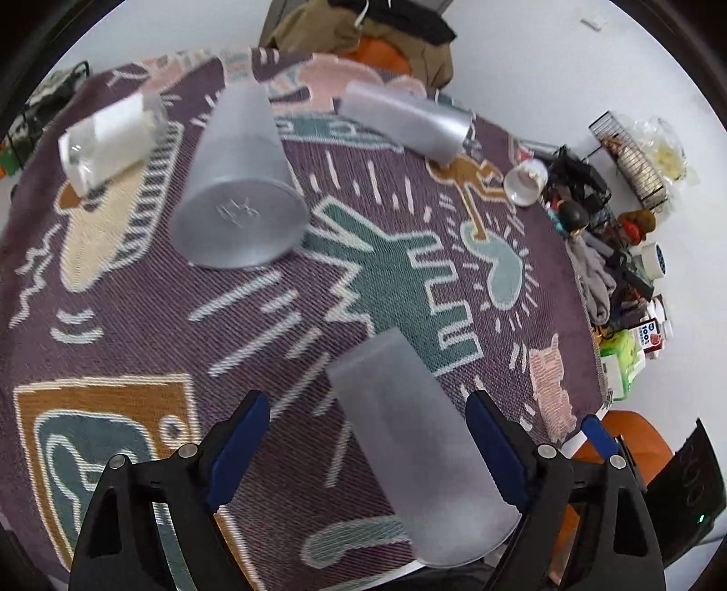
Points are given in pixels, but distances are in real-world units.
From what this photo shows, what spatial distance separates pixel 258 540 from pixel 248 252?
20.1 centimetres

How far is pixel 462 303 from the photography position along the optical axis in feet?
0.865

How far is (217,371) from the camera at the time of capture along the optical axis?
0.162 metres

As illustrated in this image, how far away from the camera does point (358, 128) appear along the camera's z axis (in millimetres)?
291

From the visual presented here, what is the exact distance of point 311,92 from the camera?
11.23 inches

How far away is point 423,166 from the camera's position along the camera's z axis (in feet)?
1.029

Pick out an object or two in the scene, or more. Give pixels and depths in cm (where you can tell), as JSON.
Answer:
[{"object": "frosted cup", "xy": [418, 455]}, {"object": "patterned tabletop", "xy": [136, 318], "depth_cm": 14.5}]

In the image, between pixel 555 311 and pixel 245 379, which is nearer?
pixel 245 379

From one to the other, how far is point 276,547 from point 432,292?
9.75 inches

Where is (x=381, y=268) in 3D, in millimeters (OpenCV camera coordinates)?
(13, -40, 237)

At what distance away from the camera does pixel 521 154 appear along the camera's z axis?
0.497 metres

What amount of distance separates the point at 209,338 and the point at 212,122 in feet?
0.542

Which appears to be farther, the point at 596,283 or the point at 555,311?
the point at 596,283

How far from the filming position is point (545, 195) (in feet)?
1.473

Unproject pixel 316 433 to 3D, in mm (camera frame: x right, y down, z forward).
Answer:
(-34, 79, 176)

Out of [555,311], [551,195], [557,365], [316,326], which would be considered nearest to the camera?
[316,326]

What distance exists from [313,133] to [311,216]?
4.83 inches

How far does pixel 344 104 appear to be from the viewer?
10.51 inches
